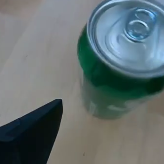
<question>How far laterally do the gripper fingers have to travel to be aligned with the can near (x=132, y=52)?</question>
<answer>0.4 in right</answer>
